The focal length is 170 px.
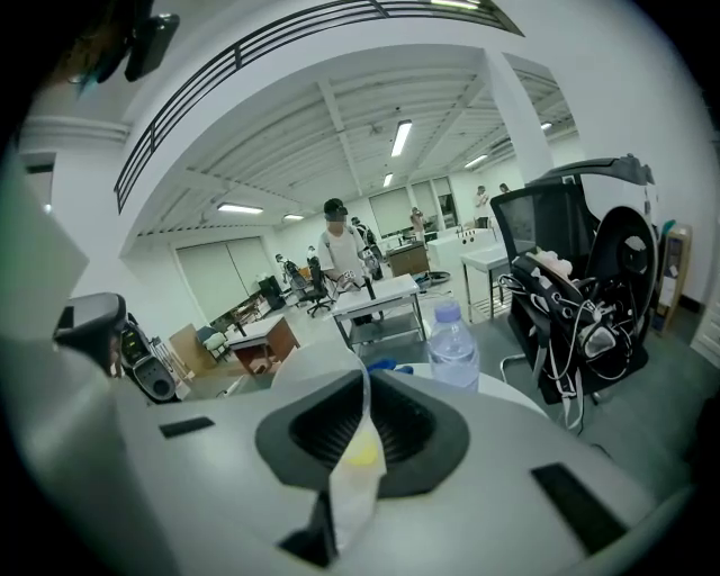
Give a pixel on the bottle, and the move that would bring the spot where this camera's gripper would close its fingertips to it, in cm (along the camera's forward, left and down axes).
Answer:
[455,342], offset (7.6, -11.0, 1.4)

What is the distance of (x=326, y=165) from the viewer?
2.963 metres

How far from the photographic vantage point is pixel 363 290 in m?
1.550

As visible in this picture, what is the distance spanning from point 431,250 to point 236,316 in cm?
500.0

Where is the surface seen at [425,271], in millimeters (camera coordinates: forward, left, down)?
(3436, -1214, -306)

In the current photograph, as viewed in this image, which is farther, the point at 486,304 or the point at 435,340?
the point at 486,304

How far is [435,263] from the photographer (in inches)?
152.31

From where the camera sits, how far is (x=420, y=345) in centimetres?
132.1

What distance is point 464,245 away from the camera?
341.0 centimetres

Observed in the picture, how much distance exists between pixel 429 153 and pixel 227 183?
4194 millimetres

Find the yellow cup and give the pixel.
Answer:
(363,452)

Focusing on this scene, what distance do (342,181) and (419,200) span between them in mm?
2331

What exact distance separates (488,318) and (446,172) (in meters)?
4.995

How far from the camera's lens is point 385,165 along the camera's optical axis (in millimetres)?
3898

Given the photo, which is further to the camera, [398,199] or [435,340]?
[398,199]

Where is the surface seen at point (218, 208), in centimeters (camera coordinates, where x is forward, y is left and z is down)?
(207.3, 241.8, -126.0)

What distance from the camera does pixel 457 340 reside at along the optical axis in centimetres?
18.2

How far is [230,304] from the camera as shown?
3.585m

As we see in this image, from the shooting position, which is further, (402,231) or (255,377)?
(402,231)
